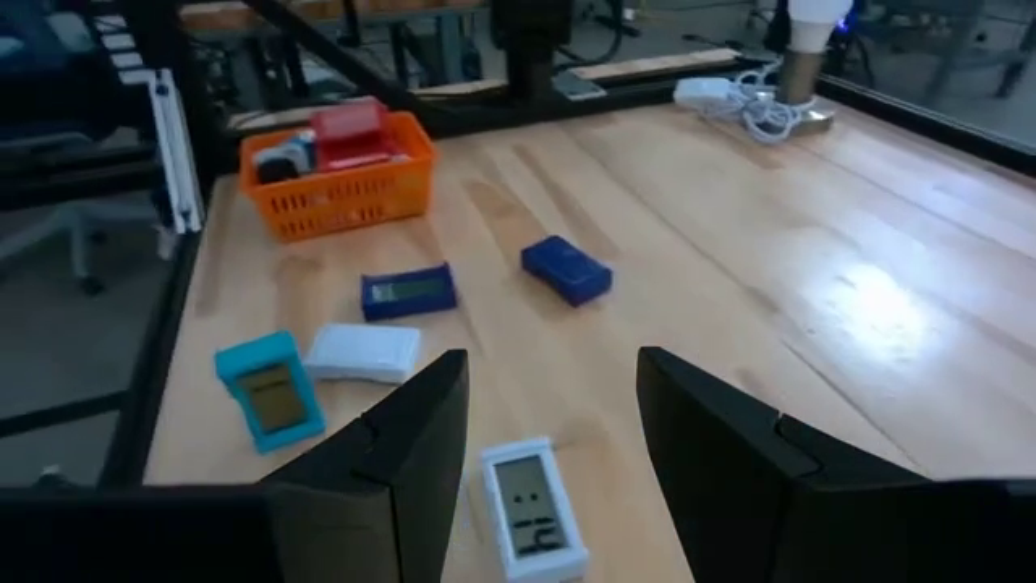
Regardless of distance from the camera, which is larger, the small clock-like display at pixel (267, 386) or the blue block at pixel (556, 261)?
the blue block
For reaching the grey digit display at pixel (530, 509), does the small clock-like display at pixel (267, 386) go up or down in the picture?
down
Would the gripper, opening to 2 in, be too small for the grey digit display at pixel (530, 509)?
no
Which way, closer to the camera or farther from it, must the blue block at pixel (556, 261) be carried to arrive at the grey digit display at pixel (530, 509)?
closer
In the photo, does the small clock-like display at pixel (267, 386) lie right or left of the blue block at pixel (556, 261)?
left
